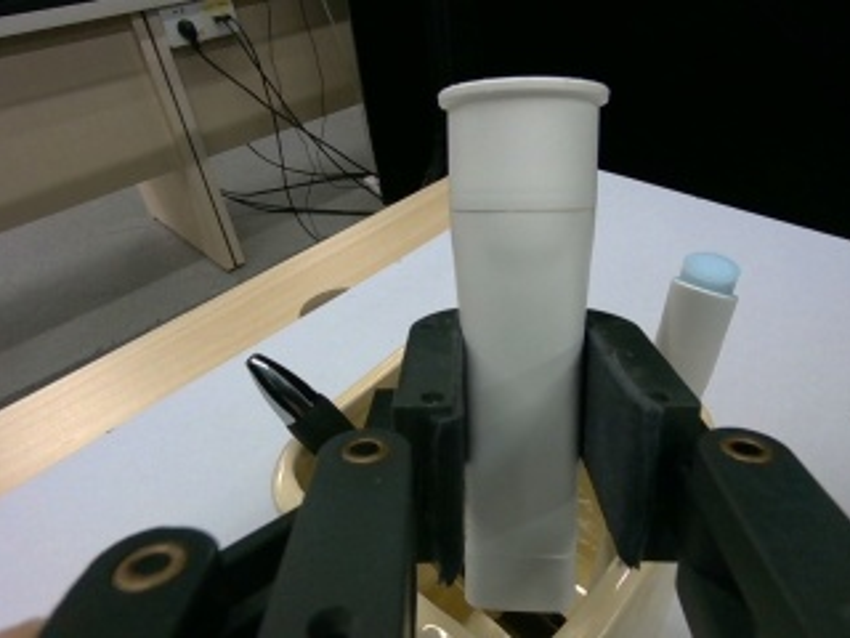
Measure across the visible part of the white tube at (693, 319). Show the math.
Physical size ≈ 1.1 cm
Opposite edges: (665, 310), (725, 330)
Size in the image = √((725 − 665)² + (330 − 310)²) = 63 px
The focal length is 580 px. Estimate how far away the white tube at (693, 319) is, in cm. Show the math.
Distance = focal length × physical size ÷ size in the image = 580 × 1.1 ÷ 63 = 10.1 cm
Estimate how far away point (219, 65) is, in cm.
145.1
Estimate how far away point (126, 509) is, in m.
0.258
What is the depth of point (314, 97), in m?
1.675
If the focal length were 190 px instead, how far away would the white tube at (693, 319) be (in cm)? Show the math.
Distance = focal length × physical size ÷ size in the image = 190 × 1.1 ÷ 63 = 3.3 cm
